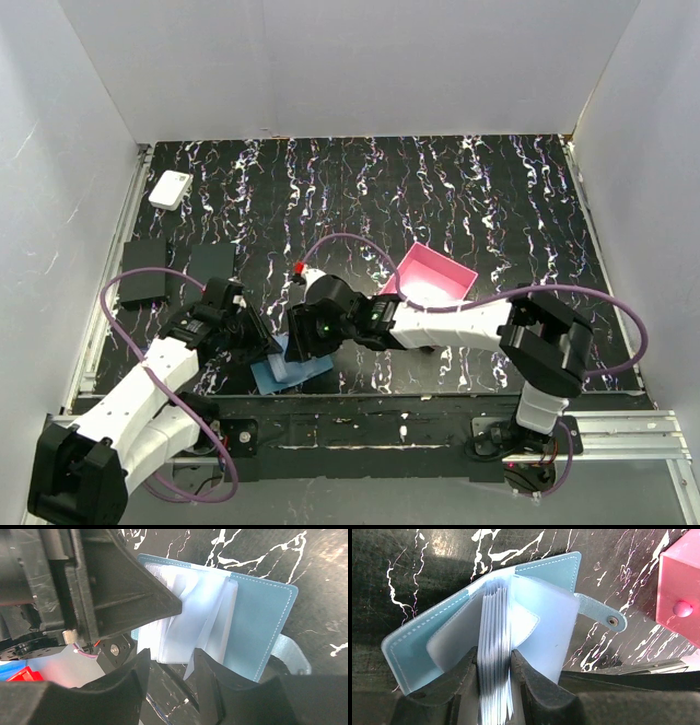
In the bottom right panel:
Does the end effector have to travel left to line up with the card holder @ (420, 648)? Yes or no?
Yes.
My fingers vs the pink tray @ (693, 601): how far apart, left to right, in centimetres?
22.4 cm to the right.
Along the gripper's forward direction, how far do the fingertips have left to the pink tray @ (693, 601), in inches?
Approximately 4.1 in.
